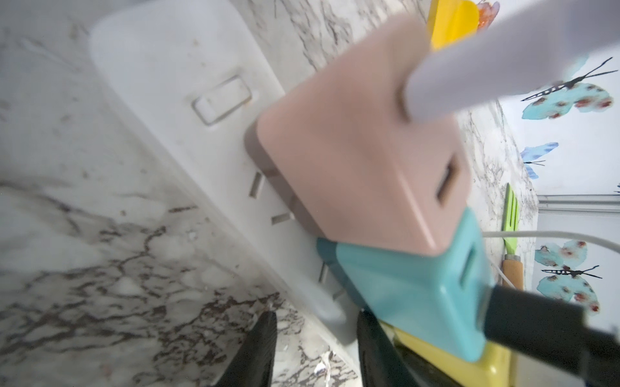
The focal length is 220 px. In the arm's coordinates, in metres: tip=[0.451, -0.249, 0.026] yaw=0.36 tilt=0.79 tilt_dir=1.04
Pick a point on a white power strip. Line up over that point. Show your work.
White power strip: at (187, 67)
Spot straight below the gripper: (295, 307)
Gap right in the image ≈ -0.046 m
Gap up in the image ≈ 0.093 m
Image right, in the arm's axes = (cos(yaw), sin(yaw)) = (cos(0.36), sin(0.36)) = (0.936, 0.352)
Image up, in the arm's axes = (-sin(yaw), cos(yaw)) = (-0.352, 0.936)
Move = gap right × image right + gap up × image up = -0.046 × (0.936, 0.352) + 0.093 × (-0.352, 0.936) = (-0.076, 0.071) m
Target = tip + move = (0.451, -0.249) + (-0.076, 0.071) = (0.375, -0.178) m
Distance to move = √((-0.076)² + 0.071²) = 0.104 m
Lined up before moving (within 0.02 m)? 0.104 ≥ 0.02, so no
